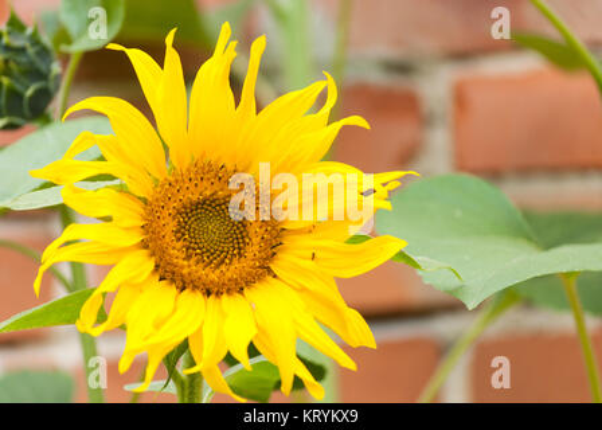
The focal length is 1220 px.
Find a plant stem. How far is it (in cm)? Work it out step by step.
Position in the image: (78, 268)
Opposite edges: (70, 58), (92, 402)
Size in the image = √((92 − 70)² + (402 − 58)²) = 345 px
Real size ≈ 18.5 cm
Distance = focal length × real size / size in the image = 1220 × 18.5 / 345 = 65.4 cm
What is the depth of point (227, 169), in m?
0.54
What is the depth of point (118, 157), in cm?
51.7
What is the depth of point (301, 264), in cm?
52.2
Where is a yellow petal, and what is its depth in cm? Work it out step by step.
Position in the image: (172, 105)
Opposite edges: (168, 34), (176, 167)
Size in the image = √((176 − 168)² + (167 − 34)²) = 133 px
Real size ≈ 5.7 cm
Distance = focal length × real size / size in the image = 1220 × 5.7 / 133 = 52.3 cm
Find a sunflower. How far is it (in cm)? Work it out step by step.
Position in the image: (199, 227)
Opposite edges: (108, 47), (323, 394)
Size in the image = √((323 − 108)² + (394 − 47)²) = 408 px
Real size ≈ 17.5 cm
Distance = focal length × real size / size in the image = 1220 × 17.5 / 408 = 52.3 cm
